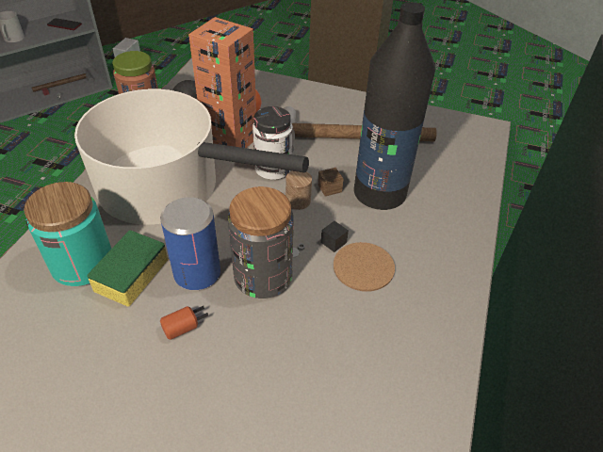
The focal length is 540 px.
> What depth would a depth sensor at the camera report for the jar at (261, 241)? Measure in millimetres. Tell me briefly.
About 655 millimetres from the camera.
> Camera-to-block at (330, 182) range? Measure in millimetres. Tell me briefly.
Looks like 870 millimetres.
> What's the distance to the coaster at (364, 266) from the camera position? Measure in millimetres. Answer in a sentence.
I'd say 784 millimetres.
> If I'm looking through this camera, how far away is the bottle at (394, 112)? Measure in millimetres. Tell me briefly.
Approximately 738 millimetres.
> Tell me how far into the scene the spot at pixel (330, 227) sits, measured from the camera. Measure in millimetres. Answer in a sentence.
That's 803 millimetres.
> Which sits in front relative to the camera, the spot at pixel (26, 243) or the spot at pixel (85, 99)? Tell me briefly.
Closer: the spot at pixel (26, 243)
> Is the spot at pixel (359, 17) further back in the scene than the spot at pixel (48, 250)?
yes
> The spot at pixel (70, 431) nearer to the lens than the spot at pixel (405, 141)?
yes
